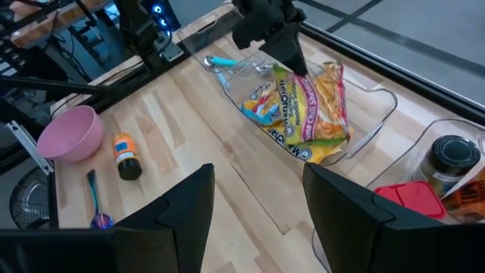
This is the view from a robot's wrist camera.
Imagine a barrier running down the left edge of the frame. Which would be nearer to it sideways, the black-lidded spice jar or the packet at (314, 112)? The packet
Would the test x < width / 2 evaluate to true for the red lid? No
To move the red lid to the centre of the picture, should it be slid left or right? Left
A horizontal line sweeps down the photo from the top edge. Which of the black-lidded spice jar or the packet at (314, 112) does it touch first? The packet
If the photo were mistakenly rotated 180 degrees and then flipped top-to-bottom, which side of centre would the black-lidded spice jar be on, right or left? Left
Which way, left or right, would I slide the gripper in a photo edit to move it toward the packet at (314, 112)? Right
